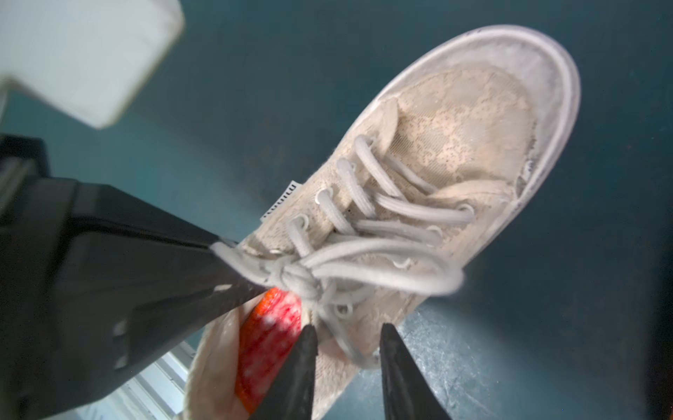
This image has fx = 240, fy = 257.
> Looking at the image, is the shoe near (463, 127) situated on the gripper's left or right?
right
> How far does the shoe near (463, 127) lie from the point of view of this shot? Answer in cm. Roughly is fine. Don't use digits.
twelve centimetres
